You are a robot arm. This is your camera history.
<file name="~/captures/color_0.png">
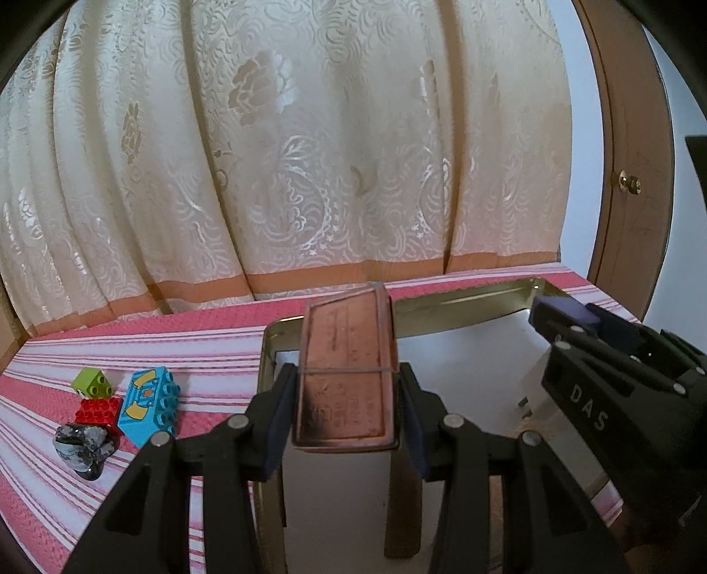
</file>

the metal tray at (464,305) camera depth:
243 millimetres
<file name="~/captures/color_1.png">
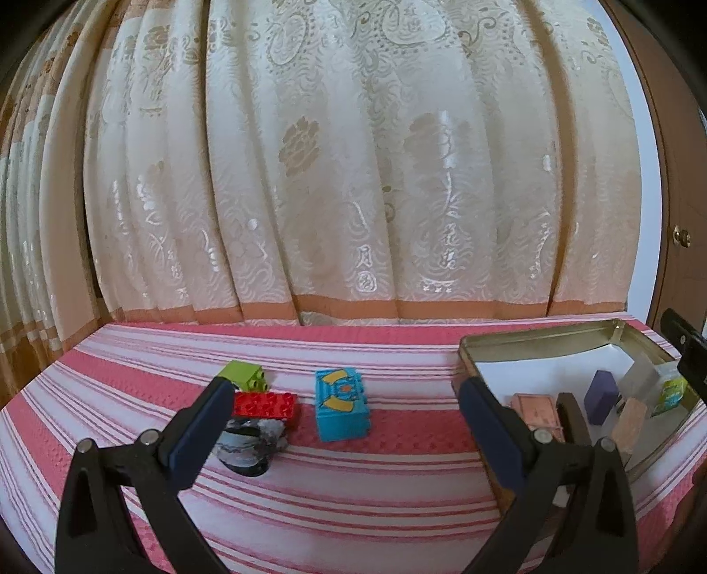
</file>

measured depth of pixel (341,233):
353 millimetres
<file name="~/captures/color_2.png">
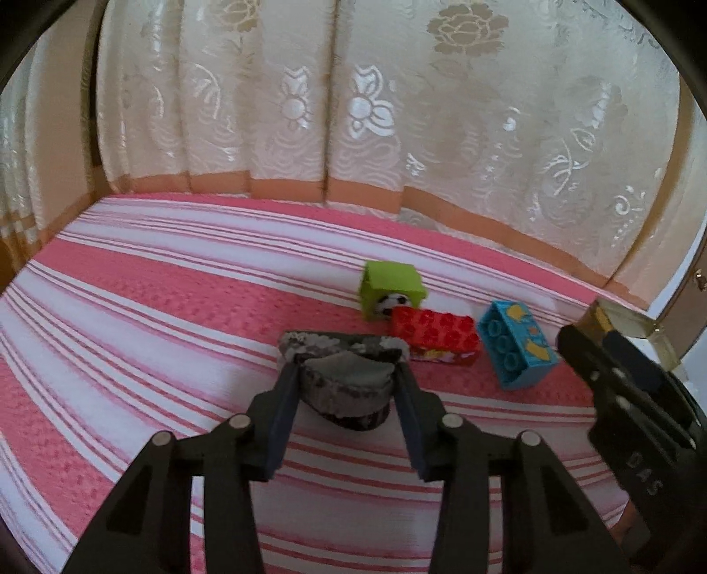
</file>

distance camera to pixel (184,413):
121 millimetres
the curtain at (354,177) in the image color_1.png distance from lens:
313 millimetres
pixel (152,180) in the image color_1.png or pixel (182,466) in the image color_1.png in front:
Pixel (182,466) in the image color_1.png
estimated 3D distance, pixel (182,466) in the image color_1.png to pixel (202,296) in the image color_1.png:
402 millimetres
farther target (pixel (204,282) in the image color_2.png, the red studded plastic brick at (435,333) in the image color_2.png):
Pixel (204,282) in the image color_2.png
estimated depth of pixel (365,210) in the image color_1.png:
332 millimetres
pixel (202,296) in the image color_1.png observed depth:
408 millimetres
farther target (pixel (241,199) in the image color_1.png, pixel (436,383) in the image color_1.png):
Pixel (241,199) in the image color_1.png
